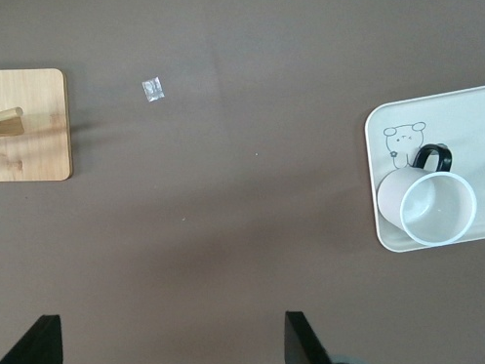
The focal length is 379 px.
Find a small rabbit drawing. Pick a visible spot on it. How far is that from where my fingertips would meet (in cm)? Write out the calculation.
Where the fingertips would meet: at (175, 321), depth ≈ 16.4 cm
Small rabbit drawing: at (404, 141), depth ≈ 53.8 cm
Ahead = object depth - fingertip depth = 53.8 - 16.4 = 37.4 cm
Right of the fingertips ≈ 30.4 cm
Down from the fingertips ≈ -11.5 cm
Straight-line distance = √(ahead² + right² + down²) = √(37.4² + 30.4² + (-11.5)²) = 49.5 cm
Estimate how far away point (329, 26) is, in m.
0.519
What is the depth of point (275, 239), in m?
0.565
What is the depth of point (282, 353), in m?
0.590
